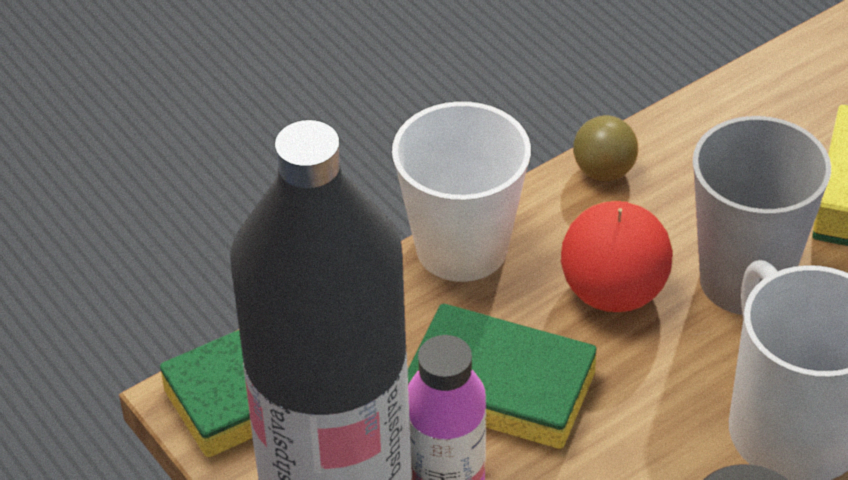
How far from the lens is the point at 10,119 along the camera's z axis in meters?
2.515

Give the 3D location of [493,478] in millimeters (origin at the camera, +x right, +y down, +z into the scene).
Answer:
(42, 143, 1240)

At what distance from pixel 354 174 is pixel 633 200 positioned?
3.509 ft

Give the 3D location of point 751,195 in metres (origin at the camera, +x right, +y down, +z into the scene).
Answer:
(0.211, -0.029, 1.331)

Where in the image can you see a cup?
(461,166)

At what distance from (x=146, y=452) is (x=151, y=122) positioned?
502 mm

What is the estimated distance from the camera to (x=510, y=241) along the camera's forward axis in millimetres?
1372

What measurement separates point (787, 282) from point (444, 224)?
8.65 inches

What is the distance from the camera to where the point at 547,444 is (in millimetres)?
1253

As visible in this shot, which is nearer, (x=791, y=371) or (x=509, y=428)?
(x=791, y=371)

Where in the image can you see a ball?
(605, 148)

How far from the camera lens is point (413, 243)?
137.2 centimetres

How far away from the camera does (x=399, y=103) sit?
2.522m

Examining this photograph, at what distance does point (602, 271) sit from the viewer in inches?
50.56

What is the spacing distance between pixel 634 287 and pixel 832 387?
0.544ft

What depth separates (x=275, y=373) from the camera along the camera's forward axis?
41.86 inches

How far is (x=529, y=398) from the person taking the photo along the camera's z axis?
124.9 cm

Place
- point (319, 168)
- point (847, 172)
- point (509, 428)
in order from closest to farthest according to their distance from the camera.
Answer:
point (319, 168) → point (509, 428) → point (847, 172)

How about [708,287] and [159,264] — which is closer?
[708,287]
